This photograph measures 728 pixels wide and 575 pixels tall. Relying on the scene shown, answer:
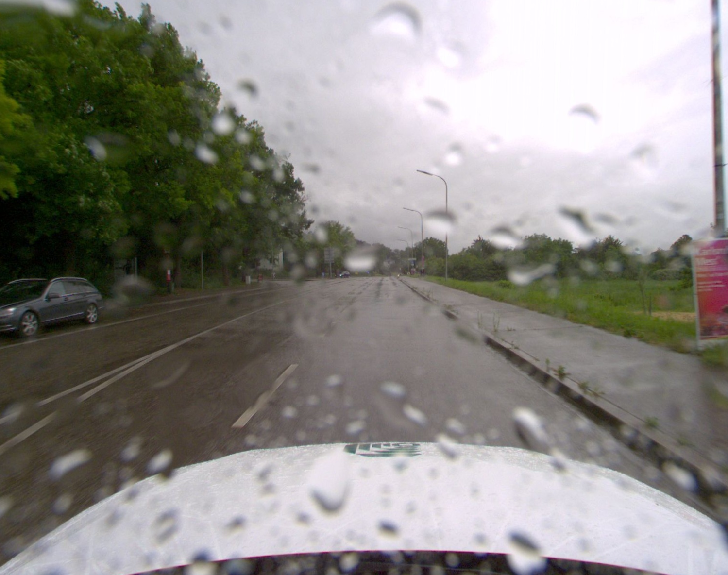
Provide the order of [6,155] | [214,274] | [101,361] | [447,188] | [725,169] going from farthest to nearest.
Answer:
[214,274], [447,188], [6,155], [101,361], [725,169]

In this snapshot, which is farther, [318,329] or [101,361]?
[318,329]

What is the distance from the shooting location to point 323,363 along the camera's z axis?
7624 millimetres

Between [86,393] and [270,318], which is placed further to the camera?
[270,318]

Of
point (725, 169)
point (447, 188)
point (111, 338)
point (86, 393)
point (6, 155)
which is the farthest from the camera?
point (447, 188)

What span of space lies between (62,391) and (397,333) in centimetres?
654

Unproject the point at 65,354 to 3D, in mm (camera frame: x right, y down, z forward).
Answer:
(-5512, 1208, 8895)

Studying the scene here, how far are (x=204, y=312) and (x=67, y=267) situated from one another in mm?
10050

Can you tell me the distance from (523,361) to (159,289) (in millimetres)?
29127

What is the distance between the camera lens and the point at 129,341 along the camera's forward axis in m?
10.5

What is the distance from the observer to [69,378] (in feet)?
22.8

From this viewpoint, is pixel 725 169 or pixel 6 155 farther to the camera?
pixel 6 155

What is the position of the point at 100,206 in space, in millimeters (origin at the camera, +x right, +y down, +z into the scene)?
(-8936, -2741, 16030)

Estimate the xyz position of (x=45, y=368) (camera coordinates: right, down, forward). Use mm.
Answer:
(-5113, 1265, 7744)

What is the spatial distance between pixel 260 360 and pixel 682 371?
6013 millimetres

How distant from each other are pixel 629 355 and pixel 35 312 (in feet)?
43.7

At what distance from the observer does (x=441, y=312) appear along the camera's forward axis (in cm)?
1613

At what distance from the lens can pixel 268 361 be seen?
7.80 meters

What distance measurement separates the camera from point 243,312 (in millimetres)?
17145

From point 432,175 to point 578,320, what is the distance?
27.0 m

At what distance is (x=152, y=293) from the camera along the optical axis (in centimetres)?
3102

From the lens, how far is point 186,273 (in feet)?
128

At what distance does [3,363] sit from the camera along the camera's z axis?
324 inches
